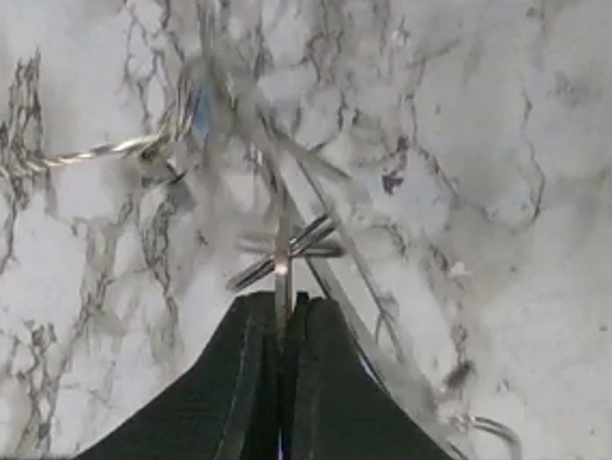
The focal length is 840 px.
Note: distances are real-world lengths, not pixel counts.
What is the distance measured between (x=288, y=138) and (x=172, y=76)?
0.059m

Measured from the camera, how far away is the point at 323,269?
363 millimetres

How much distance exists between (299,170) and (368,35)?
65 millimetres

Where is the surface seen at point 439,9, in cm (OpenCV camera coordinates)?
(5.7, -9.4, 35.5)

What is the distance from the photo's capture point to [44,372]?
0.381 meters

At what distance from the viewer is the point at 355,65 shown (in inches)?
14.18

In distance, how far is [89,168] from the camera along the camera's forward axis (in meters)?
0.378

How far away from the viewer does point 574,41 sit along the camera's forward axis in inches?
13.64

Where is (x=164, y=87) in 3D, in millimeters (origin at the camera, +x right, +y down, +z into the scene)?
(-63, -63, 373)

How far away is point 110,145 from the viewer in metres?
0.376

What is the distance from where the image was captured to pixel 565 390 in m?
0.346

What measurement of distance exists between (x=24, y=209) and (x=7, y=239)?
0.016m

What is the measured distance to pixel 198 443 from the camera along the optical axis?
85 millimetres

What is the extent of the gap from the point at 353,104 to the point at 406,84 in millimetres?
24

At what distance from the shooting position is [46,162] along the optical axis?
0.381m

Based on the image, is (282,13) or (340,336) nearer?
(340,336)

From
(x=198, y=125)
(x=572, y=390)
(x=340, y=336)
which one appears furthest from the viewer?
(x=198, y=125)

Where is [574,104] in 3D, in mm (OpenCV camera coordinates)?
(112, -52, 346)

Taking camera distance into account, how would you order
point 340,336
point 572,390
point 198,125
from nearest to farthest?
point 340,336, point 572,390, point 198,125

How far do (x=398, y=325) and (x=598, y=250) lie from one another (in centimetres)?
8.8

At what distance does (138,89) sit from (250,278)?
98 mm

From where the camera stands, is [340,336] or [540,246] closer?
[340,336]

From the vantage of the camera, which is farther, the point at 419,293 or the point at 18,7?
the point at 18,7
